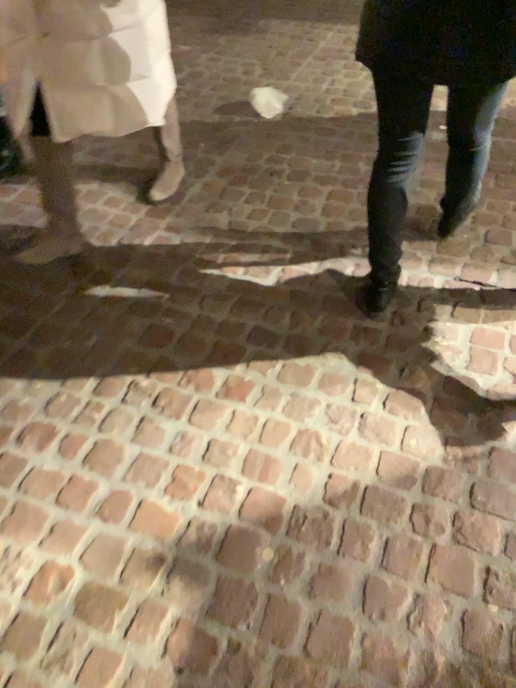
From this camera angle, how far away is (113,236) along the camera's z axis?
220cm

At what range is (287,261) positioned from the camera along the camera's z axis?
206 centimetres

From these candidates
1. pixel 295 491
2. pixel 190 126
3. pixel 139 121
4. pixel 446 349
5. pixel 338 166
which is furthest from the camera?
pixel 190 126

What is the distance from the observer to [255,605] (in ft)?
4.02

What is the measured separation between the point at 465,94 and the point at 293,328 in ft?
2.62

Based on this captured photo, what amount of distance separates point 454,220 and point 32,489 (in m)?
1.49

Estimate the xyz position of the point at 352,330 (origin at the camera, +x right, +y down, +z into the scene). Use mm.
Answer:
(295, -19, 1788)

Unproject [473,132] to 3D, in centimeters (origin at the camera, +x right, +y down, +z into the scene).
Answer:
(60, -57, 160)

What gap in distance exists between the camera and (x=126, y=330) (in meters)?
1.84

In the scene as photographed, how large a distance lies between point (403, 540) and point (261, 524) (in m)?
0.33

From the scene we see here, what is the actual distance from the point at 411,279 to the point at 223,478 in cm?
96

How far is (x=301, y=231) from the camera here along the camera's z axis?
7.17 ft

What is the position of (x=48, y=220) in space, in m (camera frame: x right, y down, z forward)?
(-0.71, -0.40, 1.97)

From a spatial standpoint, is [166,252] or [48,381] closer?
[48,381]

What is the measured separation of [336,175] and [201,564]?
174 centimetres

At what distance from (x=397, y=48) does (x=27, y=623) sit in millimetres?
1507

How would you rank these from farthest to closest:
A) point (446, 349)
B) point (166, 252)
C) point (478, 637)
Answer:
point (166, 252), point (446, 349), point (478, 637)

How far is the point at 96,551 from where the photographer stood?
1.33 m

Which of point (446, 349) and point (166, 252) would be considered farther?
point (166, 252)

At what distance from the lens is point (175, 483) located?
144cm

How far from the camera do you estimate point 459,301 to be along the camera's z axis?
187 cm

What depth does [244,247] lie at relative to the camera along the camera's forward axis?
2.13m
